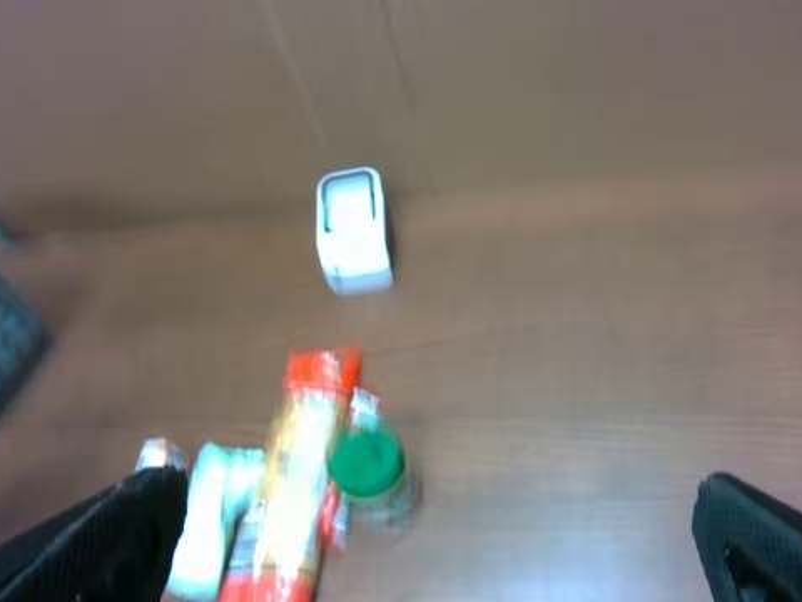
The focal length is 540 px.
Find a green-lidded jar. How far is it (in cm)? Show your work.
Pixel: (366, 467)
Edge pixels: (341, 490), (407, 467)
Size in the image = √((407 − 341)² + (490 − 467)²) = 70 px
Physical size ≈ 5.8 cm
Distance from the camera = focal length × physical size ÷ size in the image = 540 × 5.8 ÷ 70 = 44.7 cm
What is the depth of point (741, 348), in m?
0.54
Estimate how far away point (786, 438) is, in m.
0.48
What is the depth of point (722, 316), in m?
0.57
